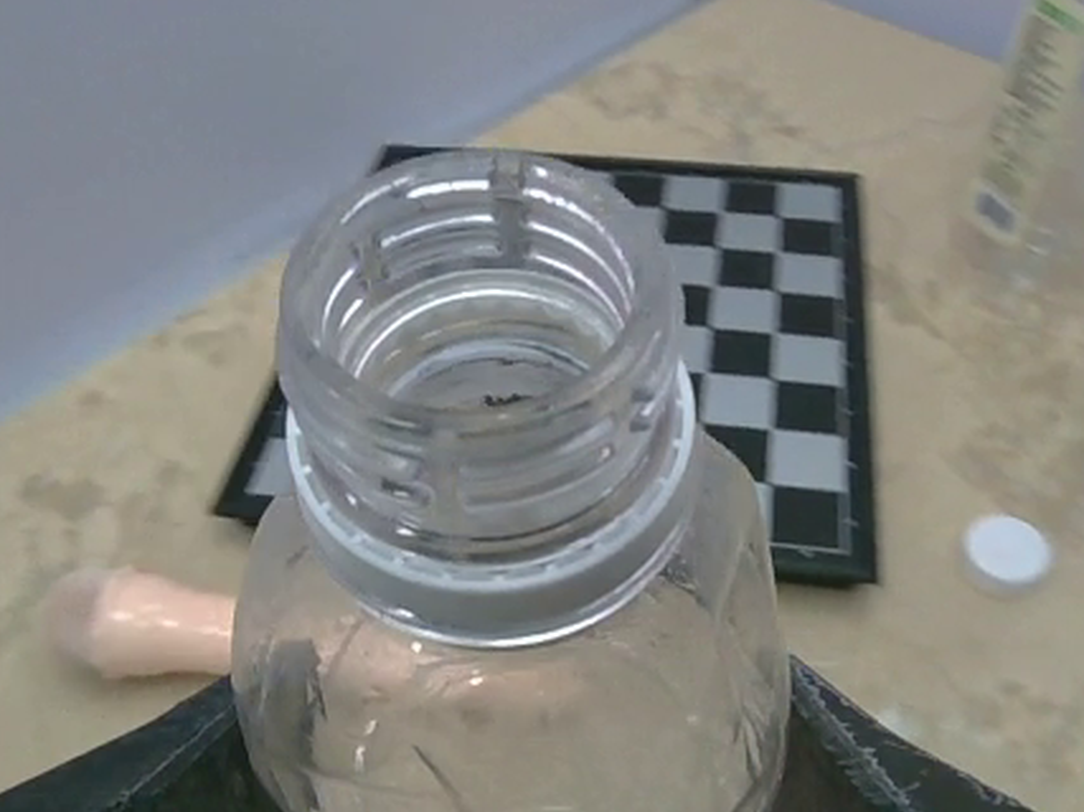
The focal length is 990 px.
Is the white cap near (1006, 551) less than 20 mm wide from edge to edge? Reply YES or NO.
NO
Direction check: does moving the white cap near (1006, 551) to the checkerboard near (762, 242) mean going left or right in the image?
left
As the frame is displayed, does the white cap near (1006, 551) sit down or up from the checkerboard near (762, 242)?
down
